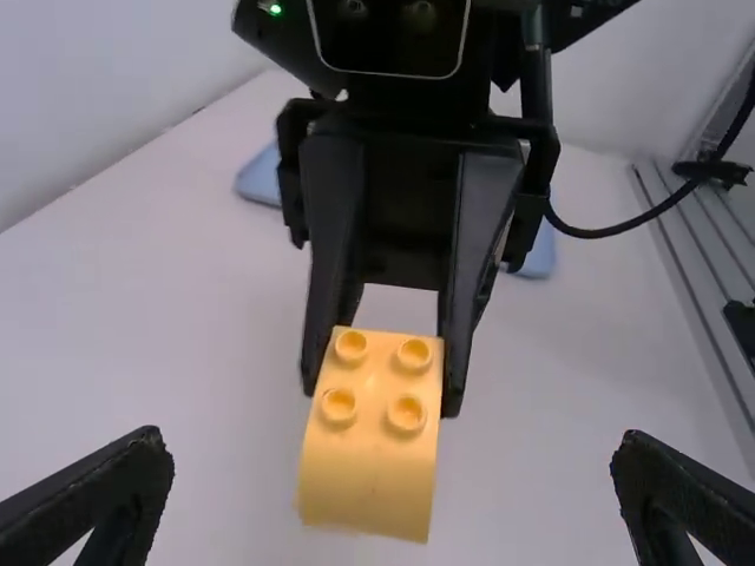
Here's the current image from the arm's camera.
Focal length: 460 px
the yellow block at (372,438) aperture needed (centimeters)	3.0
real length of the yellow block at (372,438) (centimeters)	4.7
